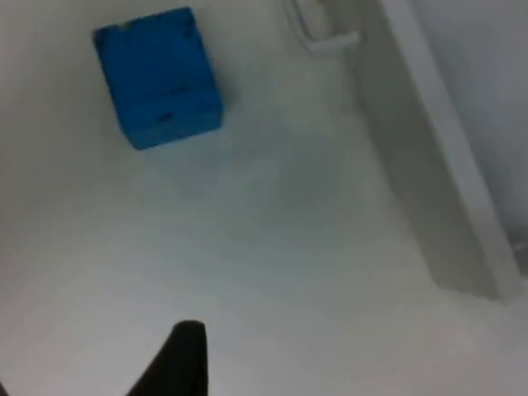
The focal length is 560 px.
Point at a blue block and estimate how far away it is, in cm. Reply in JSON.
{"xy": [157, 75], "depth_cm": 26.6}
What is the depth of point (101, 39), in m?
0.267
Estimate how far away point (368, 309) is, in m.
0.305
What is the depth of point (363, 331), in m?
0.304
